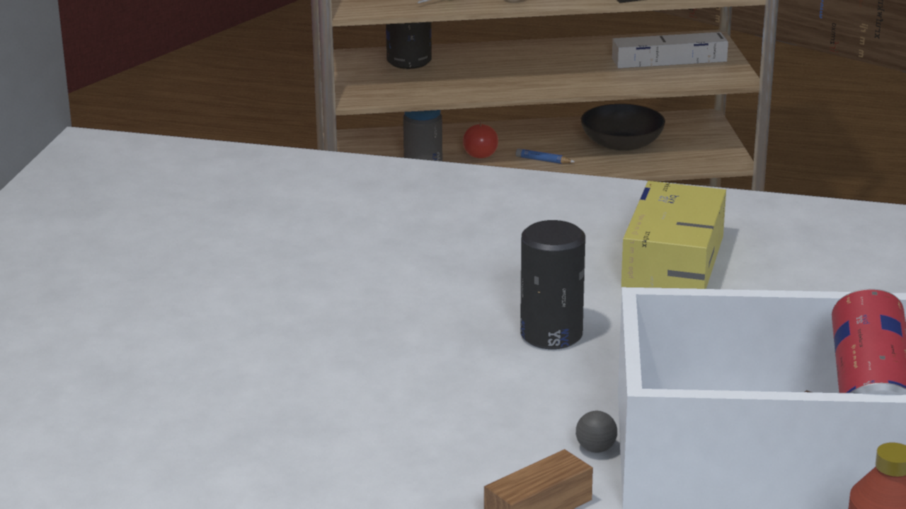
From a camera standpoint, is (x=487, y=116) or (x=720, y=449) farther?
(x=487, y=116)

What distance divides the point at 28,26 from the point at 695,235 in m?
0.881

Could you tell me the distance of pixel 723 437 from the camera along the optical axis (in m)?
1.662

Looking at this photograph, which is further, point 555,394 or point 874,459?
point 555,394

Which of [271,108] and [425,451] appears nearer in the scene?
[425,451]

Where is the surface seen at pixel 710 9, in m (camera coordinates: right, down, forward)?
(0.623, -0.592, 4.549)

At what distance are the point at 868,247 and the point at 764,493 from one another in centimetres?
55.7

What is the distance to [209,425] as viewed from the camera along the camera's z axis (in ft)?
6.013

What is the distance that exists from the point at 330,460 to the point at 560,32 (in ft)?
9.404

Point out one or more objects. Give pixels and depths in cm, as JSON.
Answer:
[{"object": "block", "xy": [543, 485], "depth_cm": 167.1}]

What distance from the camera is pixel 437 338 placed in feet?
6.495

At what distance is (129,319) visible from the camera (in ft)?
6.626

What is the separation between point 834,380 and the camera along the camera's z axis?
72.63 inches

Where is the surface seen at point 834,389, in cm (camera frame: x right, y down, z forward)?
(37.4, 13.3, 185.0)

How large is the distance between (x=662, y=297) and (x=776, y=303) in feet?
0.361

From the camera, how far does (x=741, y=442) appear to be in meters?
1.663

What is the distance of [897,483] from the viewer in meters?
1.513

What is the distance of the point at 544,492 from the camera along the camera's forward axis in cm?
166.7
